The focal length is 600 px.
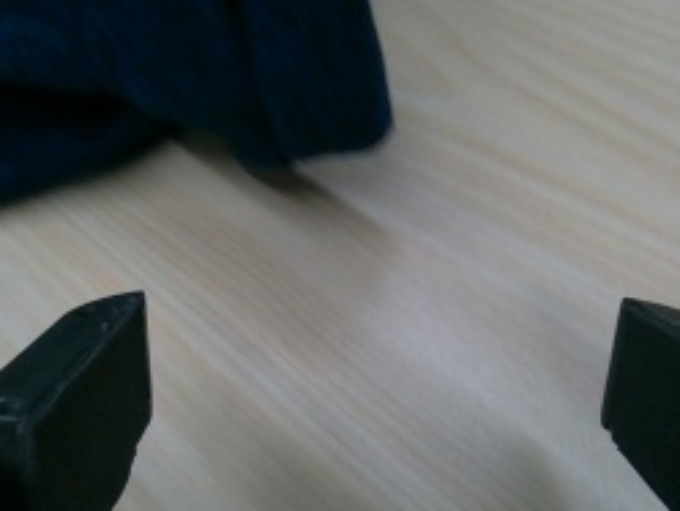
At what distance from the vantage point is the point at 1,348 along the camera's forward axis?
0.141m

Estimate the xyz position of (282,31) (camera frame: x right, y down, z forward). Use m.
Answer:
(-0.012, -0.046, 0.125)

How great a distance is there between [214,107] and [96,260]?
0.052 metres

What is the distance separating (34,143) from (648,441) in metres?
0.166

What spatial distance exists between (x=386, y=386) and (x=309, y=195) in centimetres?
5.7

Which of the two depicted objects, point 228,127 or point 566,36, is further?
point 566,36

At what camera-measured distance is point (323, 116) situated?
0.133 m

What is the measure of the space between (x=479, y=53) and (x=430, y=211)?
0.061 meters

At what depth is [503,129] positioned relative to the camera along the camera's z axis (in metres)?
0.168

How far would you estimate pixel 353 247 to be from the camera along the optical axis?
15.1 centimetres

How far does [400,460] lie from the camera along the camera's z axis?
0.123m

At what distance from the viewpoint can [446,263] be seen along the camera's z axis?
14.7cm

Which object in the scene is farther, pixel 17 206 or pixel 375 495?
pixel 17 206

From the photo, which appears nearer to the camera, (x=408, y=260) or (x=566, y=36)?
(x=408, y=260)

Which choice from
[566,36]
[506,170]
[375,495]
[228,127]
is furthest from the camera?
[566,36]

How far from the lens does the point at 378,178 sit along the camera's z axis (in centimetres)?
16.2

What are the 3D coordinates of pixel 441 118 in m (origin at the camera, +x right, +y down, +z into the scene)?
(0.029, -0.039, 0.172)

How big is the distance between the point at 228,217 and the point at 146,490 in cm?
7.1

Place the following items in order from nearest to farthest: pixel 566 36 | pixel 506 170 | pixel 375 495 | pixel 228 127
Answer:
pixel 375 495, pixel 228 127, pixel 506 170, pixel 566 36

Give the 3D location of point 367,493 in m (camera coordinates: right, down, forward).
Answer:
(0.006, 0.049, 0.120)

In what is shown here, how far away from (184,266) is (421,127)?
77 millimetres

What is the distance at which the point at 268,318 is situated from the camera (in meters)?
0.142

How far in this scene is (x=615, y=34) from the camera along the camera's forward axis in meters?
0.186
